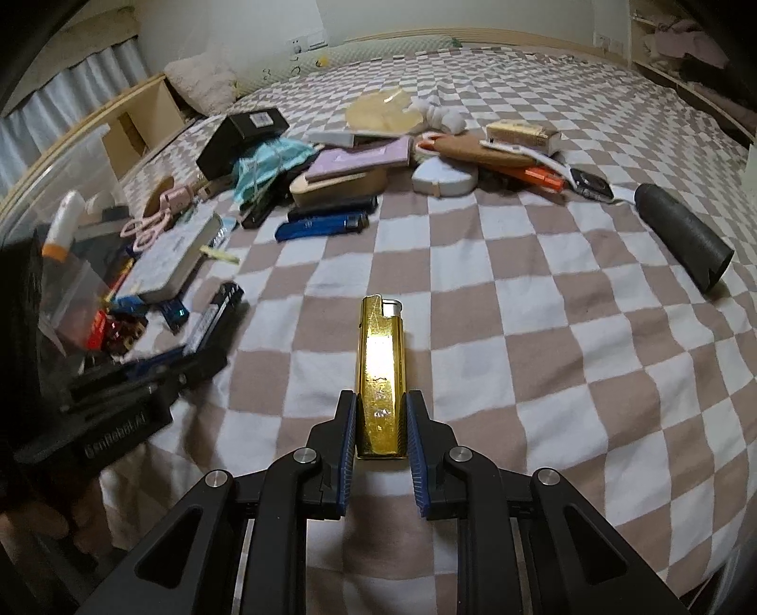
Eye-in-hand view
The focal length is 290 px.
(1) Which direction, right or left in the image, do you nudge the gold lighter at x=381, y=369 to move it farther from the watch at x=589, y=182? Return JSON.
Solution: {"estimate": "left"}
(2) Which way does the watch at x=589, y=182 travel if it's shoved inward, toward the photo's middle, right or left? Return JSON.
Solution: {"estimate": "left"}
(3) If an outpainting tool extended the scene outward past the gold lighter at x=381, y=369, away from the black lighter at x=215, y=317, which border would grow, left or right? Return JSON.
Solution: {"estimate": "right"}
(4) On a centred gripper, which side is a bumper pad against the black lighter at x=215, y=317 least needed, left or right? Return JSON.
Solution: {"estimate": "right"}
